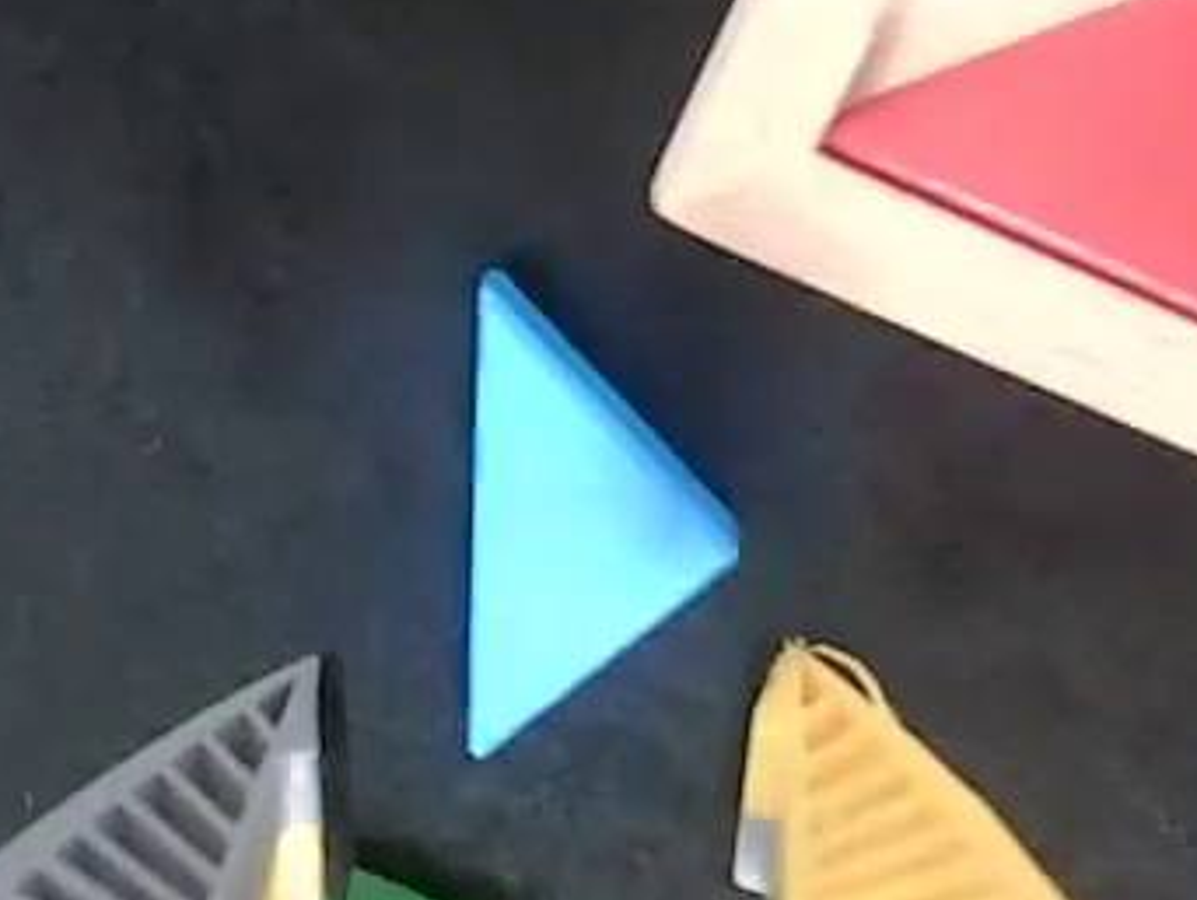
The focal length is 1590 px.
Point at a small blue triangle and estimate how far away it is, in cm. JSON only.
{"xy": [593, 527], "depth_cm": 14.6}
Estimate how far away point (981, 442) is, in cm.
14.2
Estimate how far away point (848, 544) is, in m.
0.15
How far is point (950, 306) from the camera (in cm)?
13.5
